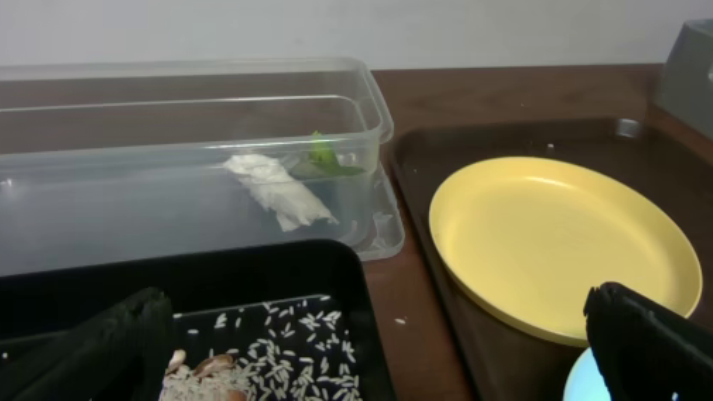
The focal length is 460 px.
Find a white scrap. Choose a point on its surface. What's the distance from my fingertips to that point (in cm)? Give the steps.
Where the fingertips would meet: pixel (373, 310), depth ≈ 9.5 cm
White scrap: pixel (278, 191), depth ≈ 28.8 cm
Forward = object depth − fingertip depth = 28.8 − 9.5 = 19.3 cm
Right of the fingertips ≈ -6.1 cm
Down from the fingertips ≈ -0.6 cm
Distance = √(forward² + right² + down²) = √(19.3² + (-6.1)² + (-0.6)²) = 20.2 cm
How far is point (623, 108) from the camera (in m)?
0.560
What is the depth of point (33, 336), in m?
0.258
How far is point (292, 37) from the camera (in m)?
0.577
